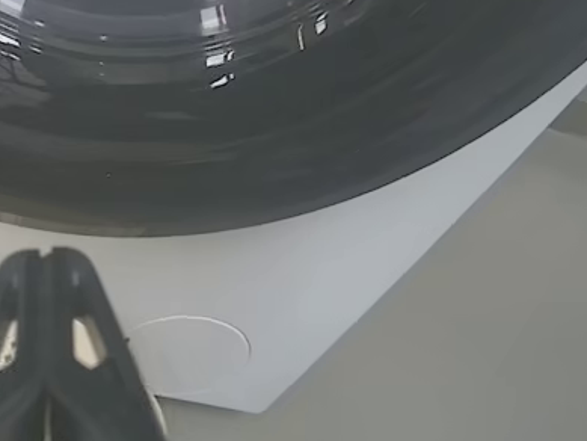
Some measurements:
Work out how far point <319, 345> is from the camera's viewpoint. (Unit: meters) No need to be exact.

0.59

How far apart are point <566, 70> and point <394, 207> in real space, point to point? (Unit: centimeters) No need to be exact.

14

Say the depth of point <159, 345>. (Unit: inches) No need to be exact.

22

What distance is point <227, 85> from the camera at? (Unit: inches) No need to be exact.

15

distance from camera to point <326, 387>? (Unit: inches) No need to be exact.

29

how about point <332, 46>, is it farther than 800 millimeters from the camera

no

